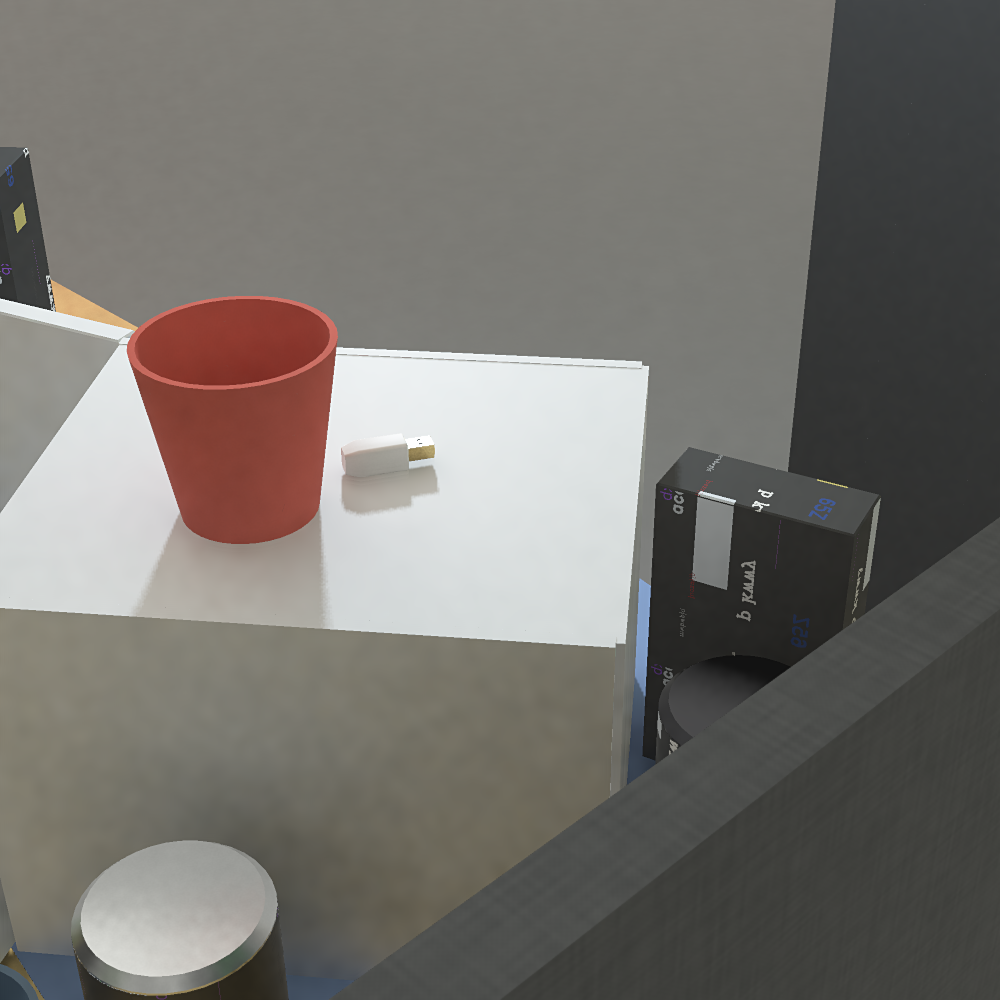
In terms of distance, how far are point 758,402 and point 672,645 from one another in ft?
7.37

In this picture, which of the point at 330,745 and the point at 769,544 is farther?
the point at 769,544

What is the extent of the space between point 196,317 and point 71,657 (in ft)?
0.48

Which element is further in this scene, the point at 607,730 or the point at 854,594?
the point at 854,594

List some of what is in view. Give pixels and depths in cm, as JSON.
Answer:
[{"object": "cup", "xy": [241, 432], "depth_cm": 60.3}]

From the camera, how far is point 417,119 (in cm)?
432.1

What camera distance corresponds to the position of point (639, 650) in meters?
0.89

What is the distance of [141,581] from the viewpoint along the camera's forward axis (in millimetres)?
619

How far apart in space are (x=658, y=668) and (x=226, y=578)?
0.25 meters

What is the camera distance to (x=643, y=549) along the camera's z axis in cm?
255.5

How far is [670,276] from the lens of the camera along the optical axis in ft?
11.29

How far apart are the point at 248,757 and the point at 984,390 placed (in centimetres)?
154.8

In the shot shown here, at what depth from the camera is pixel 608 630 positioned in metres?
0.59

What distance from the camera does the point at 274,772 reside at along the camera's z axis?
0.63 metres

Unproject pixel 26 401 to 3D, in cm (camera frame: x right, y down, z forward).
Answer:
(-25.0, -5.2, 84.8)

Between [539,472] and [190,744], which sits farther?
[539,472]

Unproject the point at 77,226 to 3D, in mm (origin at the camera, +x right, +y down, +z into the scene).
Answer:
(-977, -632, 3707)

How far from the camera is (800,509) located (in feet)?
2.31
